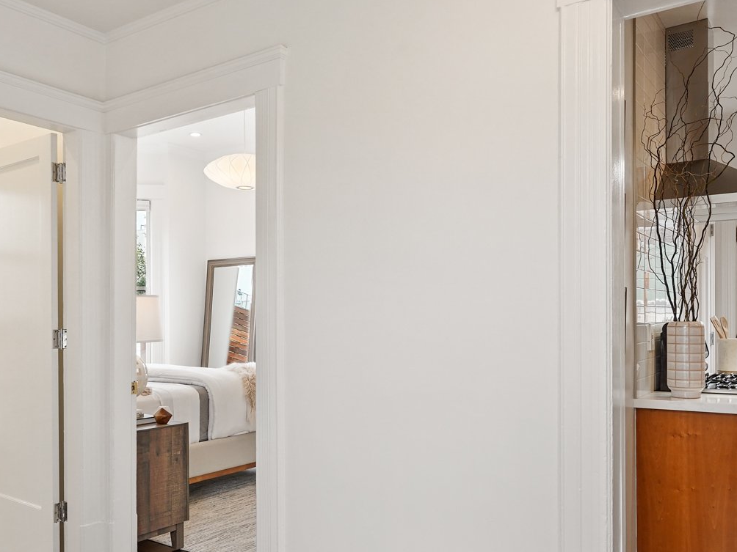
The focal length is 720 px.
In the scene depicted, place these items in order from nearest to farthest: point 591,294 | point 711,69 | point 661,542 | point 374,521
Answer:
1. point 591,294
2. point 374,521
3. point 661,542
4. point 711,69

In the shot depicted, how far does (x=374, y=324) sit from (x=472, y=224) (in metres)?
0.48

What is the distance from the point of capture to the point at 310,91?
2650 mm

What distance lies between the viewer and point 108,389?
322cm

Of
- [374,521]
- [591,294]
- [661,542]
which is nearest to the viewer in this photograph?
[591,294]

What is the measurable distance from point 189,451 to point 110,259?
133 centimetres

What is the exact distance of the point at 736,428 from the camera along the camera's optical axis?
277 centimetres

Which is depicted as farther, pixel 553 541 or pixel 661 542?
pixel 661 542

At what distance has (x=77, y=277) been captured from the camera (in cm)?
320

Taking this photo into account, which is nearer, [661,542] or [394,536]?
[394,536]

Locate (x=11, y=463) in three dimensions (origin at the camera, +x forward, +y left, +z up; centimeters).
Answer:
(336, 174, -91)

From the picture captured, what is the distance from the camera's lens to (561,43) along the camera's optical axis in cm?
212

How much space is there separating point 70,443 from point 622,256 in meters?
2.48

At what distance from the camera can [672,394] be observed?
3.00m

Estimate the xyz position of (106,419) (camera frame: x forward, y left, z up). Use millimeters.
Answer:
(3217, 1204, -664)

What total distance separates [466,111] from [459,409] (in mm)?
929

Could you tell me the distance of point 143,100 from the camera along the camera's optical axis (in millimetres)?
3155

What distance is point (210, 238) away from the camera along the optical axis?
7.29 meters

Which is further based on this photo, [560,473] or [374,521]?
[374,521]

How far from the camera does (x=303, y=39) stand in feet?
8.79

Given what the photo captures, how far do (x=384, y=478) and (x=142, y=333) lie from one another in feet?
9.55

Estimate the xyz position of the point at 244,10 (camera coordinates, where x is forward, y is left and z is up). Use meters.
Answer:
(2.86, 0.48, 1.02)

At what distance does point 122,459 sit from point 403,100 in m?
2.05
